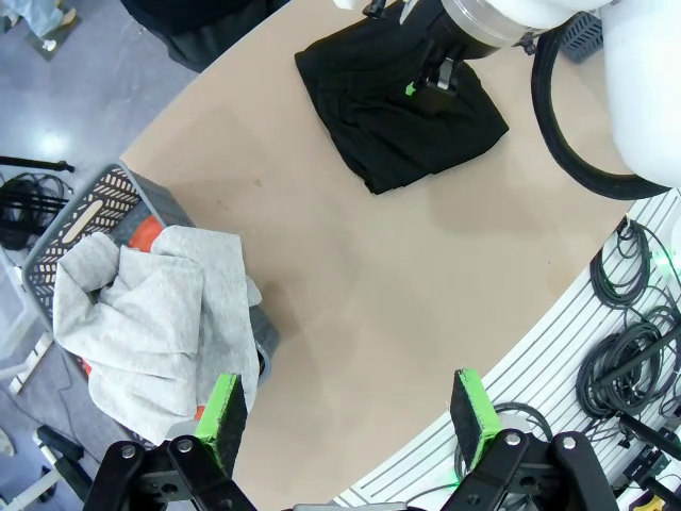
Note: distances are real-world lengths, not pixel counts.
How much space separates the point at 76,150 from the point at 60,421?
129.0 centimetres

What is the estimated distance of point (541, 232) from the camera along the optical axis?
1.617 feet

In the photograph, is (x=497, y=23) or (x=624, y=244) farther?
(x=624, y=244)

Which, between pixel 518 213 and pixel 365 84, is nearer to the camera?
pixel 365 84

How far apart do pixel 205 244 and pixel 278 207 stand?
5.55 inches

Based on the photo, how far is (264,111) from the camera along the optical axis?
1.633 feet

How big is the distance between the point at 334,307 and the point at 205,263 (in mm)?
191

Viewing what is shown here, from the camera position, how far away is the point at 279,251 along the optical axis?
501 mm

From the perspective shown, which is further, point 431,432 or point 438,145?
point 431,432

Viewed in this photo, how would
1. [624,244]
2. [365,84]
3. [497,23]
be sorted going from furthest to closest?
1. [624,244]
2. [365,84]
3. [497,23]

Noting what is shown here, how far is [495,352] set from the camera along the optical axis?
497mm

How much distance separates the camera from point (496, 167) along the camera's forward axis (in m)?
0.492

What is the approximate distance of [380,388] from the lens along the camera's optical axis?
502mm

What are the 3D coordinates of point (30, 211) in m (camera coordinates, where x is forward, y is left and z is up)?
(1.372, 1.436, 0.214)

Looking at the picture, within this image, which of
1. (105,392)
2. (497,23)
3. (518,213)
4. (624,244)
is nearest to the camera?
(497,23)

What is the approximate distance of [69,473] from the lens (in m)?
1.354

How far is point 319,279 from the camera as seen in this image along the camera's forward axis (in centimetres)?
50.0

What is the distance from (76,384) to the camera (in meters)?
1.398

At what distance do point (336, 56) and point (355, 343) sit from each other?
0.386m

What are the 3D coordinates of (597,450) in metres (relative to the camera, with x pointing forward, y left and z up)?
(0.635, -0.573, -0.428)

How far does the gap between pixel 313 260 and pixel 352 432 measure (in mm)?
249

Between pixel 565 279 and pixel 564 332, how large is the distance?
209 mm

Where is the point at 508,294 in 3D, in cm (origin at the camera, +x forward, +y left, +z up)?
(49.5, -23.4, -5.1)
